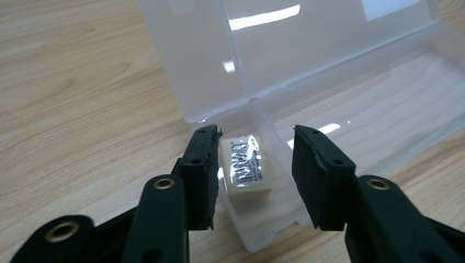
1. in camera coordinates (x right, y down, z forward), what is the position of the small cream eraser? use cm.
(0.8, 2.4, 12.3)
